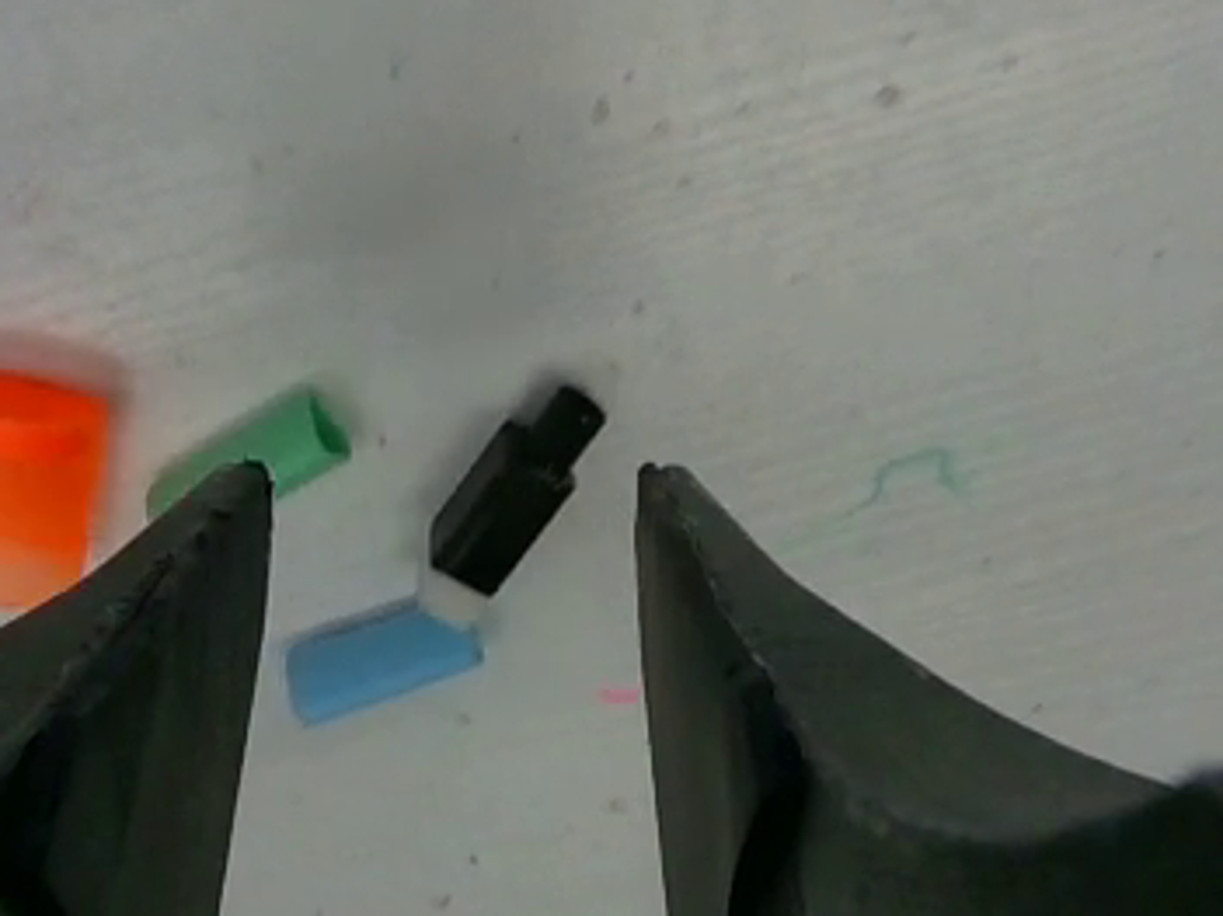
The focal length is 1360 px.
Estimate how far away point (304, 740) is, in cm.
22.8
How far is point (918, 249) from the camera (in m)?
0.204
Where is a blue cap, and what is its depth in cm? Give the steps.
Location: (381, 660)
Edge pixels: (288, 687), (462, 626)
Apparent span = √((462 − 288)² + (687 − 626)²) = 184 px
Actual span ≈ 2.9 cm
Depth = focal length × actual span / apparent span = 1360 × 2.9 / 184 = 21.4 cm
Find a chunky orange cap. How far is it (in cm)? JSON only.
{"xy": [5, 485], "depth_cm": 19.4}
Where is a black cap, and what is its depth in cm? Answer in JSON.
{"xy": [520, 485], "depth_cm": 20.0}
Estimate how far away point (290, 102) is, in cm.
19.0
